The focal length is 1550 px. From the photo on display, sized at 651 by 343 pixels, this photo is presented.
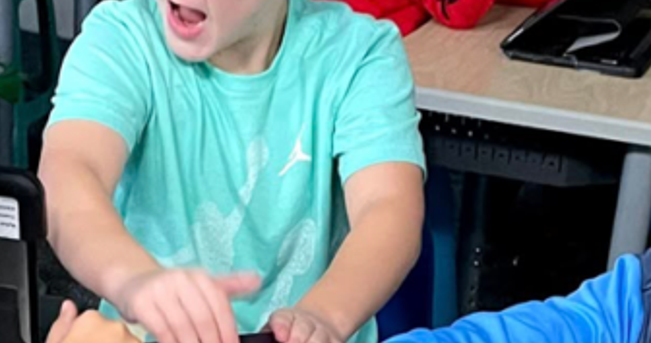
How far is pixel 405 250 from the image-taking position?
1.57 metres

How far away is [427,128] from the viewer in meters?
2.33

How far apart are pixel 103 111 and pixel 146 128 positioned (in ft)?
0.27

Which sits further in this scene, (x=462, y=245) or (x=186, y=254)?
(x=462, y=245)

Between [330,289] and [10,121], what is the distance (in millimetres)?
1991

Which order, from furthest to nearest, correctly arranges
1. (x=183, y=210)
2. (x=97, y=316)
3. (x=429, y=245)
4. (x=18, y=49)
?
(x=18, y=49) → (x=429, y=245) → (x=183, y=210) → (x=97, y=316)

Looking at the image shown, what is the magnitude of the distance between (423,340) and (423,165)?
1.32 ft

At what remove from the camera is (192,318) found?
1.19m

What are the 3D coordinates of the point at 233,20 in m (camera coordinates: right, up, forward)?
(-0.09, 0.16, 1.59)

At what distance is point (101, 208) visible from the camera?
1.48m

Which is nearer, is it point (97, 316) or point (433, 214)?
point (97, 316)

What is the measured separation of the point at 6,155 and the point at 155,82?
1824mm

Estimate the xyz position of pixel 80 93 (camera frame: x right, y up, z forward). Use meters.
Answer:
(-0.25, 0.08, 1.58)

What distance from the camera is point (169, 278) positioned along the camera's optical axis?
1247 mm

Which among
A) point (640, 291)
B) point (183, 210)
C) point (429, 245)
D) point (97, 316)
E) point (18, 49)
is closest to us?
point (97, 316)

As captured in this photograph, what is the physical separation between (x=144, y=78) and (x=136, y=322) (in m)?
0.39

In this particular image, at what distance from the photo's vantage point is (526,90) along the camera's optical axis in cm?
221

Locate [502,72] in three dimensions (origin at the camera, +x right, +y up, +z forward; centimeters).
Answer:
(25, 14, 227)

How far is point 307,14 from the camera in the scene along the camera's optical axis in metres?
1.71

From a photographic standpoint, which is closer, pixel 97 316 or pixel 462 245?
pixel 97 316

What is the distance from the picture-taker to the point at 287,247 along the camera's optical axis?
5.59ft

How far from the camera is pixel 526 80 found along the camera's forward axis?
224 cm

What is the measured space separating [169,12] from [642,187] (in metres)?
0.87
